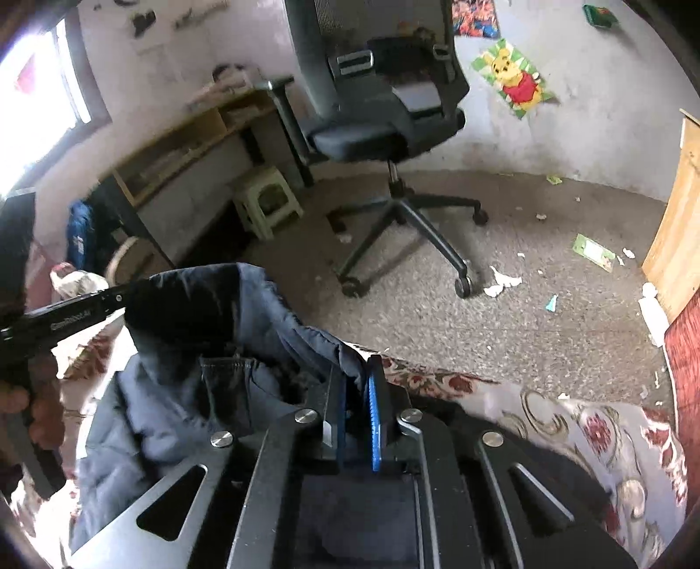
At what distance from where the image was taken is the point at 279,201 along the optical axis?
1.282 meters

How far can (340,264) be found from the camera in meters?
1.035

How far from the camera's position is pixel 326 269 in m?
1.033

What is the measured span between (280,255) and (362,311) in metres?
0.525

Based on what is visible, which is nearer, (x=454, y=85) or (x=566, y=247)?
(x=454, y=85)

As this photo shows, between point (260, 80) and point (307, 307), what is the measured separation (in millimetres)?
1317

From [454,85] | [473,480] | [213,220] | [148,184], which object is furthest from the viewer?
[213,220]

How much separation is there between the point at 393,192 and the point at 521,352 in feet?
2.146

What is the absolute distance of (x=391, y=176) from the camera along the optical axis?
32.84 inches

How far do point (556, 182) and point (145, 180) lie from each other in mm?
1848

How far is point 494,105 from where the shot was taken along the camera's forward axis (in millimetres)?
964

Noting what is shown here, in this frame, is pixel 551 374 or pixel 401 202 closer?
pixel 551 374

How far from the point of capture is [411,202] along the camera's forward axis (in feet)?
2.935

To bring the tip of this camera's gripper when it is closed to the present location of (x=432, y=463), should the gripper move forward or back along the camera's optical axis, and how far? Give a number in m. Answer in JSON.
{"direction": "back", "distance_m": 0.073}

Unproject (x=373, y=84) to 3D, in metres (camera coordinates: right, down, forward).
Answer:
(0.048, -0.462, 0.454)

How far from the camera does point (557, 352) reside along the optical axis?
586 millimetres

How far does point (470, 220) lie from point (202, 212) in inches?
51.81

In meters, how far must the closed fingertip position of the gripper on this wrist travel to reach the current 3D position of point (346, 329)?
0.707

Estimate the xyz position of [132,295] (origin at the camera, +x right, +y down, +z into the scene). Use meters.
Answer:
(-0.178, 0.000, 0.165)

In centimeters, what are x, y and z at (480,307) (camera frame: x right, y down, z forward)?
(39.1, 3.6, 75.5)

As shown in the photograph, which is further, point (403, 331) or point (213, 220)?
point (213, 220)

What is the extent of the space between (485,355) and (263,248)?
106.6 cm

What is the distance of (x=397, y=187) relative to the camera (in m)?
0.858

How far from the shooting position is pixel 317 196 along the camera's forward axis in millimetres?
1462

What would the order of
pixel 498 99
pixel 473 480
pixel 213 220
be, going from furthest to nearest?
pixel 213 220, pixel 498 99, pixel 473 480

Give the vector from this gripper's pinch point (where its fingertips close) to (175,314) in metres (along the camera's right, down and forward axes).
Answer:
(-0.147, -0.021, 0.058)

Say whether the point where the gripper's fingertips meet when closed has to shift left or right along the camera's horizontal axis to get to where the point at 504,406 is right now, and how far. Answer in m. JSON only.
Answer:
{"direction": "right", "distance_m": 0.123}
